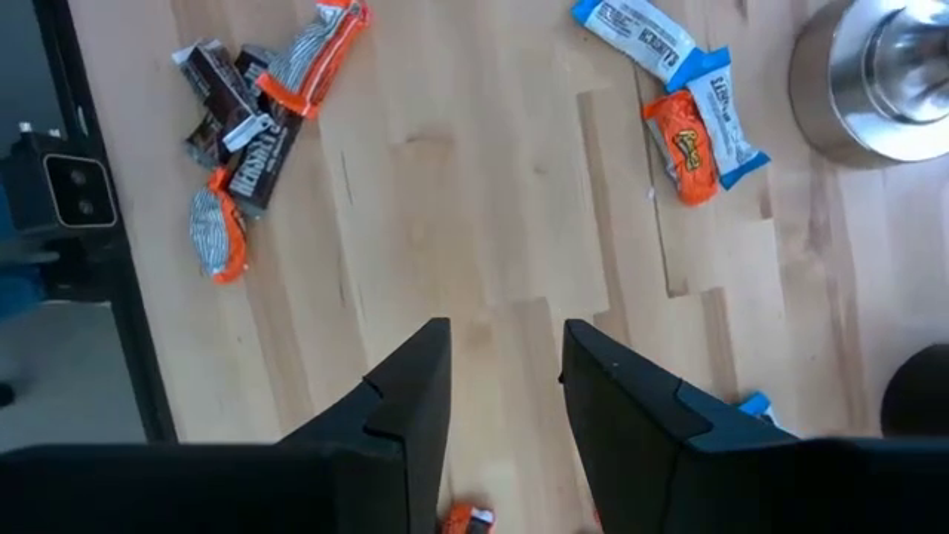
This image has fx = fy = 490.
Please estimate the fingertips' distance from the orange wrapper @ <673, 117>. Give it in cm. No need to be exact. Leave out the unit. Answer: 27
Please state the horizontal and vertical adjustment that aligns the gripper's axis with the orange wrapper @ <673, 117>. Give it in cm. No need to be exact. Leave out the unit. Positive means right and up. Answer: (13, 3)
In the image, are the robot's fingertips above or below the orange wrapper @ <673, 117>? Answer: below
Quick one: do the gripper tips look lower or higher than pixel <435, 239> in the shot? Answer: lower
